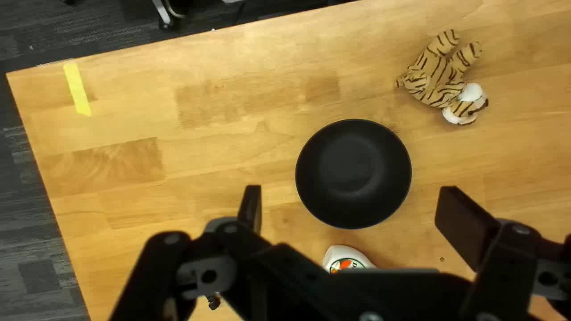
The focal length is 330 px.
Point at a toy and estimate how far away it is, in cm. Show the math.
Position in the image: (433, 81)
Edge pixels: (421, 53), (487, 98)
Apparent size = √((487 - 421)² + (98 - 53)²) = 80 px
Physical size ≈ 11.0 cm
Distance = focal length × physical size / apparent size = 330 × 11.0 / 80 = 45.4 cm
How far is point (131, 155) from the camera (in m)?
0.577
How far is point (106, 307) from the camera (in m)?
0.650
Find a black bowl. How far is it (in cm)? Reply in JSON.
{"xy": [353, 168], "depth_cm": 54.9}
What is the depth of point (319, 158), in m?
0.543
